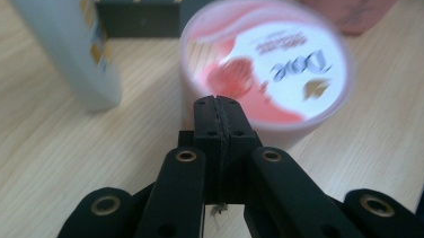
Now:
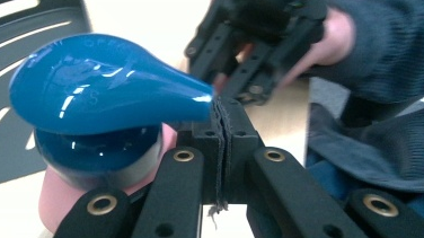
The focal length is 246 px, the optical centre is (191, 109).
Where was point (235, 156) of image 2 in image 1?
moved
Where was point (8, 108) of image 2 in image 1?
out of view
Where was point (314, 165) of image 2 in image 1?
out of view
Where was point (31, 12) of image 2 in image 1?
out of view
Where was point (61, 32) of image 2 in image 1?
out of view
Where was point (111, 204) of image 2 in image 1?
on the gripper
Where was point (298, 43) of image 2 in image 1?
out of view
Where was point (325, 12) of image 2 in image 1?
out of view
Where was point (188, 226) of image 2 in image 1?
on the gripper
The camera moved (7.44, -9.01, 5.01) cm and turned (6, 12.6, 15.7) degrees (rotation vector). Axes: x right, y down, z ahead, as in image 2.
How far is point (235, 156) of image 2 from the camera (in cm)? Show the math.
Same point in image 1: it moved, so can't triangulate
Estimated depth ~ 7.8 cm
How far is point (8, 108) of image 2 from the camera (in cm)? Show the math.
Same point in image 1: out of view, so can't triangulate
Estimated depth ~ 22.3 cm
